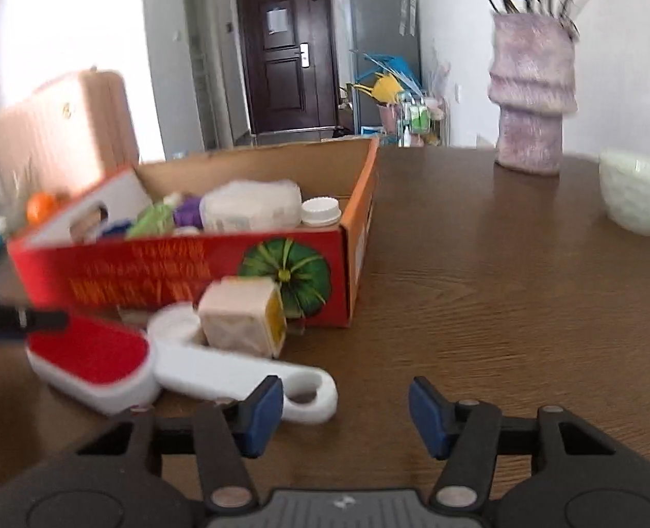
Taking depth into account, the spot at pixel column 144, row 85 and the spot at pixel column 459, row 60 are 86.0 inches apart.
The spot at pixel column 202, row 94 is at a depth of 135.6 inches.
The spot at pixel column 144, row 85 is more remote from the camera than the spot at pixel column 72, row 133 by 74.5 inches.
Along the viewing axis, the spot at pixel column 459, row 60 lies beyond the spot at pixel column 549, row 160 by 44.4 inches.
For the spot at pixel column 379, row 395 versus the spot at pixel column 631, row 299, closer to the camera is the spot at pixel column 379, row 395.
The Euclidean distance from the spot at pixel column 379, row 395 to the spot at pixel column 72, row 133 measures 25.5 inches.
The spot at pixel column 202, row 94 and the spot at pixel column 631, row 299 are 155.0 inches apart.
